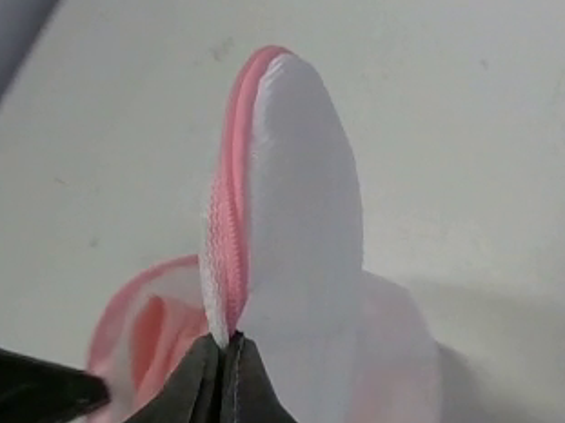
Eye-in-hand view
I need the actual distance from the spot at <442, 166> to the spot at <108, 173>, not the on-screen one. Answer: ~30.6 cm
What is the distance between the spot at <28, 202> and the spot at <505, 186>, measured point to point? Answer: ~44.0 cm
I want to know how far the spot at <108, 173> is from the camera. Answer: ~65.9 cm
